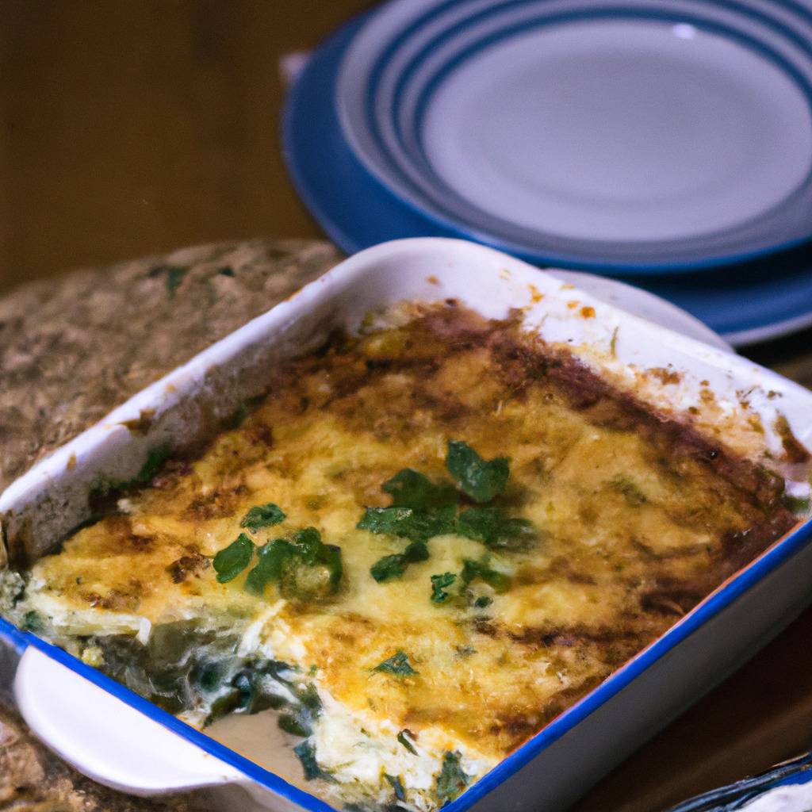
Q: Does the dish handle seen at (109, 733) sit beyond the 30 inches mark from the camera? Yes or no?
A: no
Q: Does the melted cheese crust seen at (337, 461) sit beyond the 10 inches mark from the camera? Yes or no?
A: yes
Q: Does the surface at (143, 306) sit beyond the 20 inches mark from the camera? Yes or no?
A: yes
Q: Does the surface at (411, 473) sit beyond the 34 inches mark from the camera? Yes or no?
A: no
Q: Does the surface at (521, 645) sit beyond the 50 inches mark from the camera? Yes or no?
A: no
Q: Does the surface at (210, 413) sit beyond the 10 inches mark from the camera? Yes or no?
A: yes
